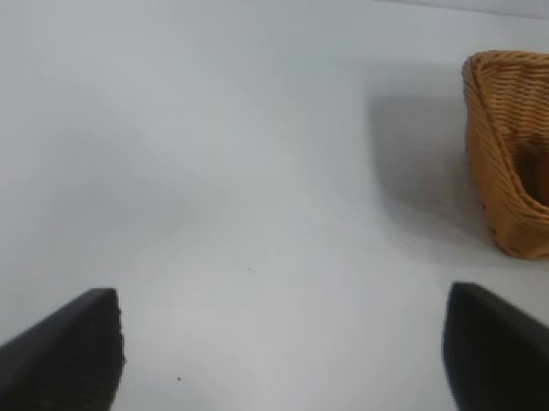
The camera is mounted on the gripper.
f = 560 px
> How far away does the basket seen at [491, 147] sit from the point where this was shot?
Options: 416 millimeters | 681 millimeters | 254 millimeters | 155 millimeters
416 millimeters
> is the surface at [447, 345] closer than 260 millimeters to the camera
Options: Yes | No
Yes
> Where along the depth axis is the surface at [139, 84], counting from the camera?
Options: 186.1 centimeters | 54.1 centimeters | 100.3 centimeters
54.1 centimeters
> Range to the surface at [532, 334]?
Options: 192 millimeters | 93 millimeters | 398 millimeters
93 millimeters
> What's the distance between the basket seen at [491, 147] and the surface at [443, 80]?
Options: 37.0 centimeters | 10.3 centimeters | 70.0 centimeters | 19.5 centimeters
19.5 centimeters
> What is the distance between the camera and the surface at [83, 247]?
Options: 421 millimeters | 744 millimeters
421 millimeters
